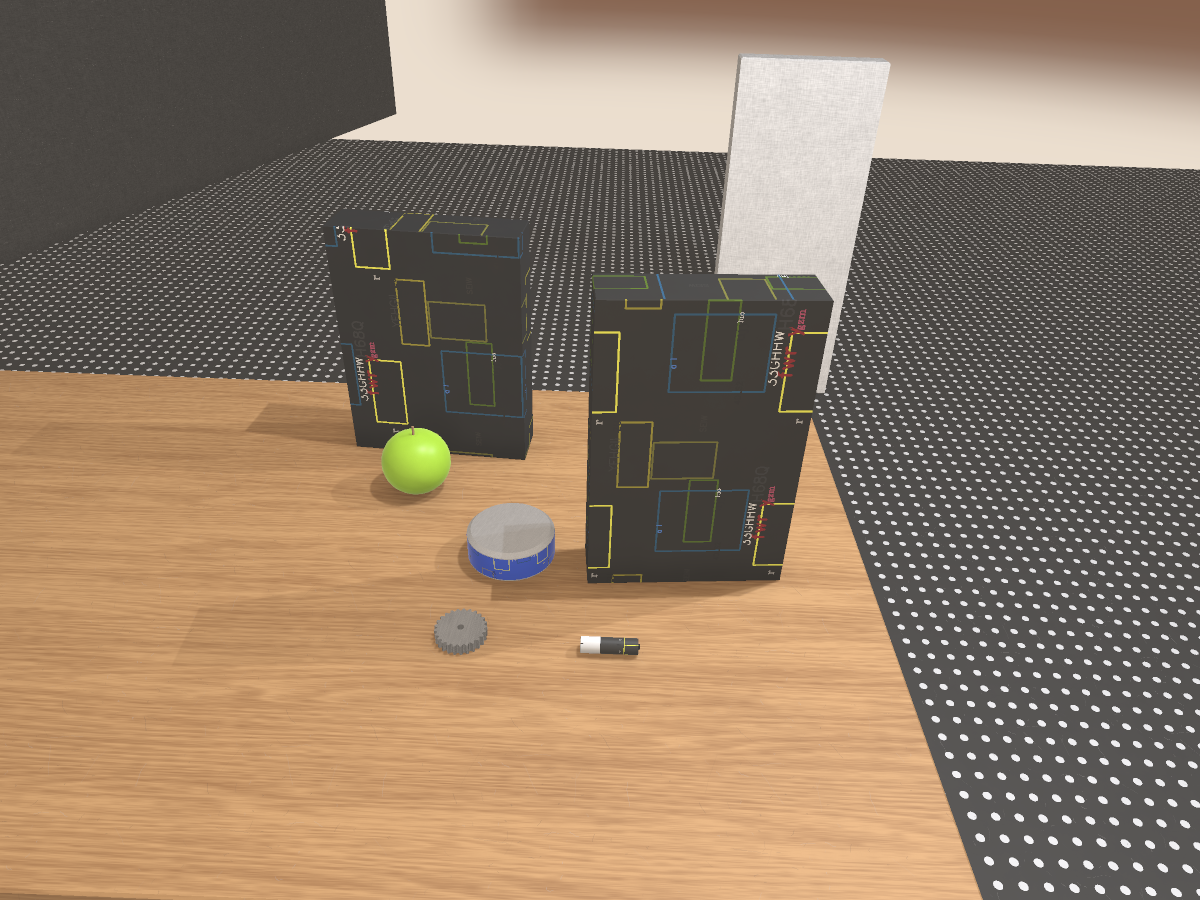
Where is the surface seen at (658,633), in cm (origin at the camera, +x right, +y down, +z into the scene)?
(5.2, 16.3, 75.0)

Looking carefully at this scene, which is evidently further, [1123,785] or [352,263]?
[1123,785]

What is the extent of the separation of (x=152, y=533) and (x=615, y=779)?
0.535m

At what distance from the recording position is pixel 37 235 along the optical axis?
11.271 feet

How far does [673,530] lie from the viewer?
0.771 m

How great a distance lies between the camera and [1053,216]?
4.212 meters

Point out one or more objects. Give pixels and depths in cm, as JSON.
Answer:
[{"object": "battery", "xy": [609, 645], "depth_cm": 72.0}, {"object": "gear", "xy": [460, 631], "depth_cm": 73.2}]

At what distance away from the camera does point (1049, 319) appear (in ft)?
10.361

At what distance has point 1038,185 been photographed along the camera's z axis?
4673 millimetres

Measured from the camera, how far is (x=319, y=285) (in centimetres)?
323.2

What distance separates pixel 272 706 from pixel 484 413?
388 millimetres

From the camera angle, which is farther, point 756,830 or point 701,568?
point 701,568

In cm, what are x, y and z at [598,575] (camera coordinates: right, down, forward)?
(-0.1, 11.9, 79.6)

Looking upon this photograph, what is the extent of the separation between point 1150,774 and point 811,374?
1.320 m

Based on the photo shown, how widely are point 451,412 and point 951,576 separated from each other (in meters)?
1.428

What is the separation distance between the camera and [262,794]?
23.91 inches

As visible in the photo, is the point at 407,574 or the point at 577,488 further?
the point at 577,488

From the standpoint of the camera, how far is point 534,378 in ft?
8.742
